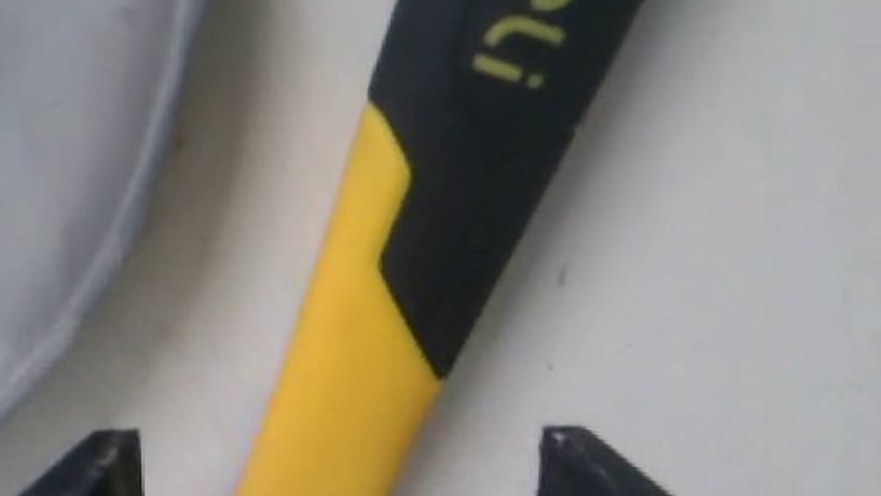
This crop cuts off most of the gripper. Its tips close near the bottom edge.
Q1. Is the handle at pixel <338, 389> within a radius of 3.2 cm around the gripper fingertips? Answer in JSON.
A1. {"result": true}

